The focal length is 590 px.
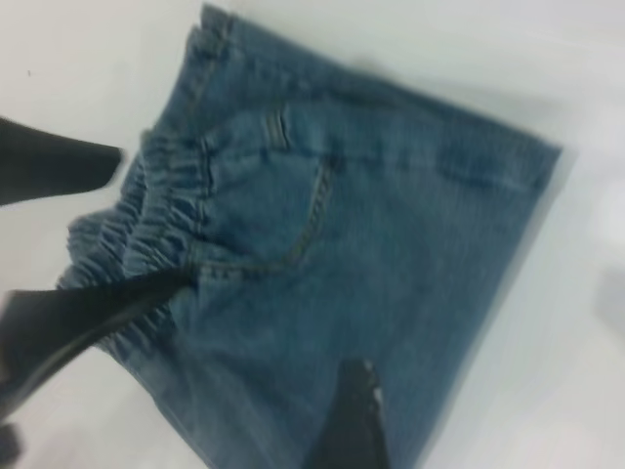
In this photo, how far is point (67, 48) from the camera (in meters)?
0.496

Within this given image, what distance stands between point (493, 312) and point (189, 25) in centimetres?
27.6

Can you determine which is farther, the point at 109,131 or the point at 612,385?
the point at 109,131

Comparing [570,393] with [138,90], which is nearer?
[570,393]

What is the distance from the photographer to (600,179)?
261 millimetres

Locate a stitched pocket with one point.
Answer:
(284, 209)

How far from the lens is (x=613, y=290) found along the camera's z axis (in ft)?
0.853

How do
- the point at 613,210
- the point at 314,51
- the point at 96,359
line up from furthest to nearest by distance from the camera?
the point at 96,359 → the point at 314,51 → the point at 613,210

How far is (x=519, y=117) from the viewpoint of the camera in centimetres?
28.2

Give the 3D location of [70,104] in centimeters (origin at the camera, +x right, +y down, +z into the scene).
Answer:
(-19.5, -11.2, 49.5)

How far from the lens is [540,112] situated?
0.277 m

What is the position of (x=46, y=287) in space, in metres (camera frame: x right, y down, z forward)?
(-0.225, 0.042, 0.517)

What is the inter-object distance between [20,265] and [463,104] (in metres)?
0.426

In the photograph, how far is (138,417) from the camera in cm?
44.4

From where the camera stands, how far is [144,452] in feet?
1.442

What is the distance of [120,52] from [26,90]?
0.134 m

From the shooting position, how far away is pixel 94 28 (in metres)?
0.474

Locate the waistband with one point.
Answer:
(147, 235)
